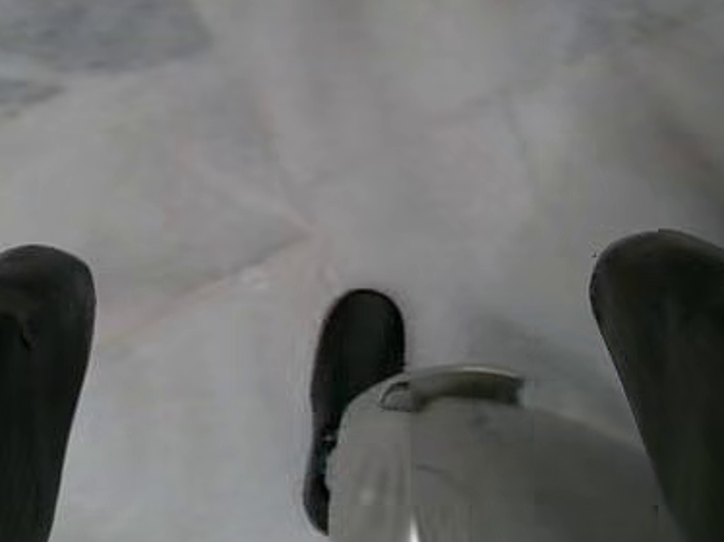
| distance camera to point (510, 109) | 634 millimeters |
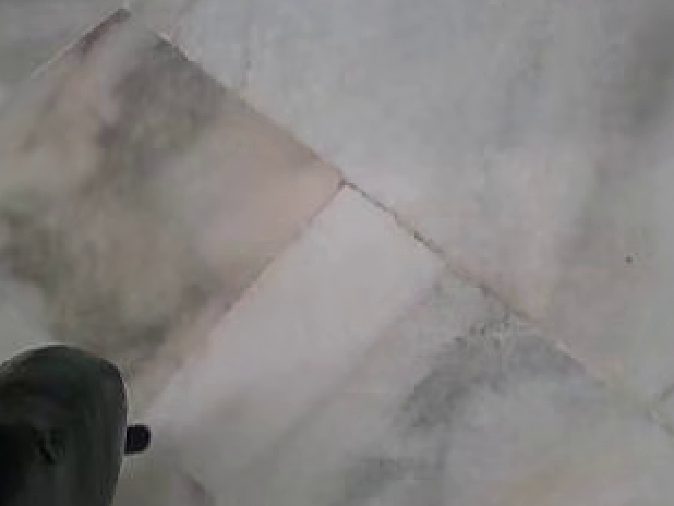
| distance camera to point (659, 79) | 613 millimeters |
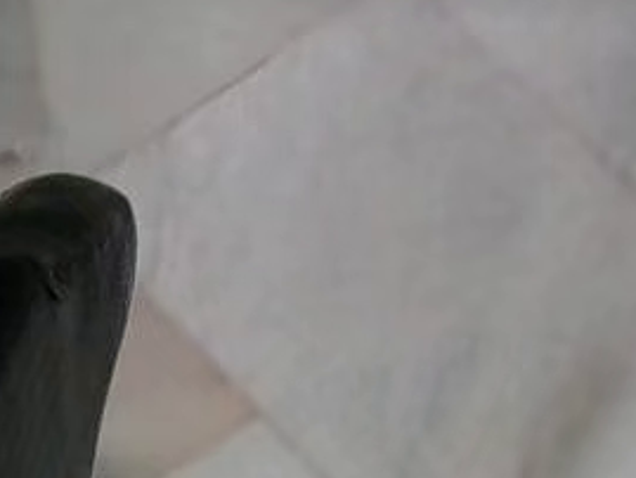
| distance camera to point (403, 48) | 633 millimeters |
